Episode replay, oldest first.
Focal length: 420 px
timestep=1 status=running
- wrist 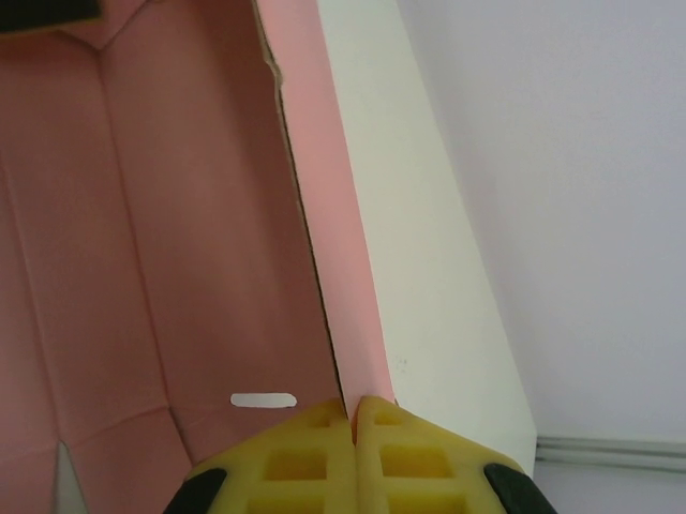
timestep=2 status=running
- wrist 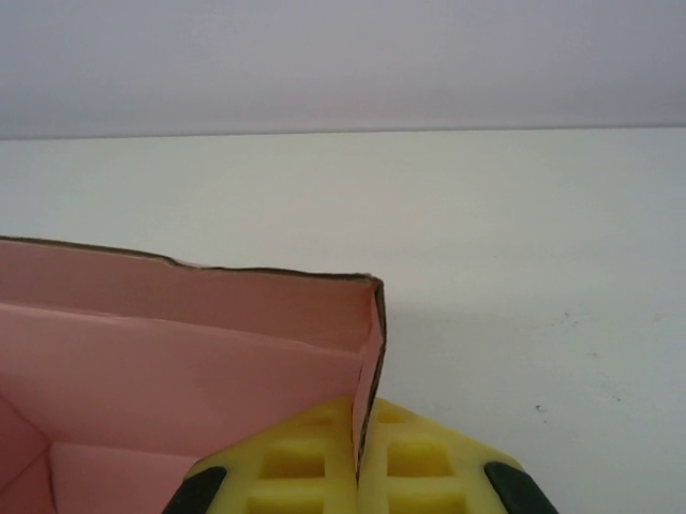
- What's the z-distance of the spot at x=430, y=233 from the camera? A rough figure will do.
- around 33 cm
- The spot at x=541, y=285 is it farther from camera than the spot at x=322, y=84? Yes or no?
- no
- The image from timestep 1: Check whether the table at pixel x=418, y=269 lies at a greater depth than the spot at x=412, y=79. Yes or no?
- no
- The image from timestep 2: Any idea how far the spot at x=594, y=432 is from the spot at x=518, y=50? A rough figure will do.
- around 36 cm
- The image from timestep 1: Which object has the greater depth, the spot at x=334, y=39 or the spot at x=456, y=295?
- the spot at x=456, y=295
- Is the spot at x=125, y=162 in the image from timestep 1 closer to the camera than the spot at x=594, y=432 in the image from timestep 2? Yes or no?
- yes
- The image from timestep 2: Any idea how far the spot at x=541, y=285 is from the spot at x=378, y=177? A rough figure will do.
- around 17 cm
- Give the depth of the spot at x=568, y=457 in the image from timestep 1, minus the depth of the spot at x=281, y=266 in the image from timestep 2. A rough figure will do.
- 32 cm
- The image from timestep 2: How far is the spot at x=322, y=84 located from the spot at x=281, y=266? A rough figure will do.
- around 24 cm
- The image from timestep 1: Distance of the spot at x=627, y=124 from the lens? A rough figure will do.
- around 42 cm
